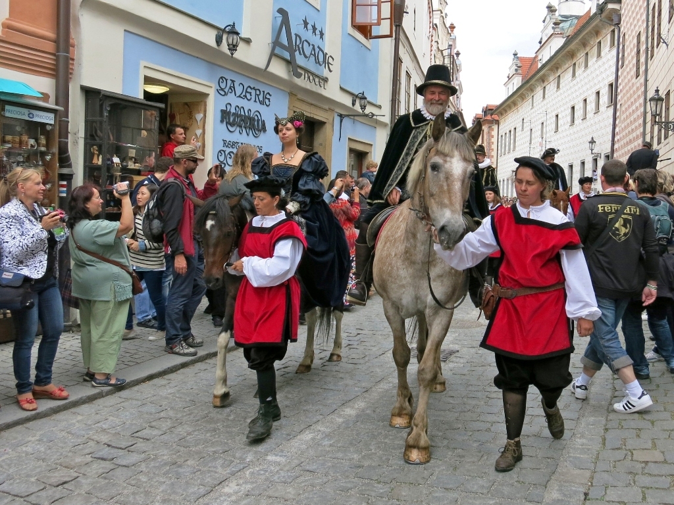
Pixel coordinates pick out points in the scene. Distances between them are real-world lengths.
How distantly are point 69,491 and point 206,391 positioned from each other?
220 cm

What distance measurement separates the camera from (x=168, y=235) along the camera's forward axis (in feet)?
22.8

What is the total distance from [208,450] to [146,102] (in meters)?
6.03

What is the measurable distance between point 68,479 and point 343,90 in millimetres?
15045

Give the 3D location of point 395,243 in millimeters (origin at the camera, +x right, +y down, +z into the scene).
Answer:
(444, -67, 5070)

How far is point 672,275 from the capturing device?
6.39m

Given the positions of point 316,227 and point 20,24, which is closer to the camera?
point 316,227

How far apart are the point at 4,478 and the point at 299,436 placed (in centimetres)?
194

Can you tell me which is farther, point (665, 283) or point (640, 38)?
point (640, 38)

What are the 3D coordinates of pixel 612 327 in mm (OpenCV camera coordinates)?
(2299, 623, 5613)

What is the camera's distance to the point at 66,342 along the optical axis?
750cm

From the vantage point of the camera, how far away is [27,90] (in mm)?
7340

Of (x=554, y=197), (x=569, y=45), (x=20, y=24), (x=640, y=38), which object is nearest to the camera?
(x=20, y=24)

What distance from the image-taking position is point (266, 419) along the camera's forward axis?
4.88 meters

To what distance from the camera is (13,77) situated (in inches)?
300

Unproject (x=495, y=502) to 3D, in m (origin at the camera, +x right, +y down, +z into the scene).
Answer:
(0.90, 1.41, 3.79)

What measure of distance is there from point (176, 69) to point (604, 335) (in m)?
8.05

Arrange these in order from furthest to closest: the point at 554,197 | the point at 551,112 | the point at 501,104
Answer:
the point at 501,104 → the point at 551,112 → the point at 554,197

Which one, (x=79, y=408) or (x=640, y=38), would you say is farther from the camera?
(x=640, y=38)

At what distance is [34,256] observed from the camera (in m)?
5.11

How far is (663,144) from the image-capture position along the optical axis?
20.8 meters

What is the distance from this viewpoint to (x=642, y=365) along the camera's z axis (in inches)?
250

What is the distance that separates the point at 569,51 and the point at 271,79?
31.5 m
